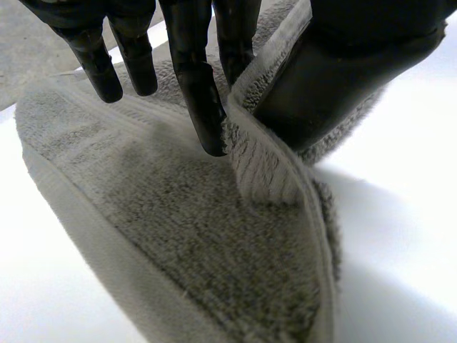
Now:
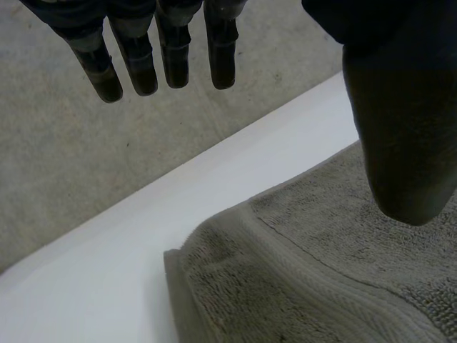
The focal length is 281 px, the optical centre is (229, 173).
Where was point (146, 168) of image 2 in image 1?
out of view
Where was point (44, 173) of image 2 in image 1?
out of view
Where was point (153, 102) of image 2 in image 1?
out of view
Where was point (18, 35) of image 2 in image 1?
out of view
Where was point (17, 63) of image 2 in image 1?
out of view
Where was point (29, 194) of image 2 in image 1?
out of view
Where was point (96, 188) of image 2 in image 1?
out of view
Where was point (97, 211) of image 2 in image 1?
out of view
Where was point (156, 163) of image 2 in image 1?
out of view
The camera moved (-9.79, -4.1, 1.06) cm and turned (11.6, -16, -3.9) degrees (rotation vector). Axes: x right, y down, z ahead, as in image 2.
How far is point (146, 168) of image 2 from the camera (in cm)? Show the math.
In image 1: out of view, so can't triangulate
Depth by eye ≈ 64.2 cm
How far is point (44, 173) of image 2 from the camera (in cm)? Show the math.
In image 1: out of view, so can't triangulate
Depth by eye ≈ 56.2 cm
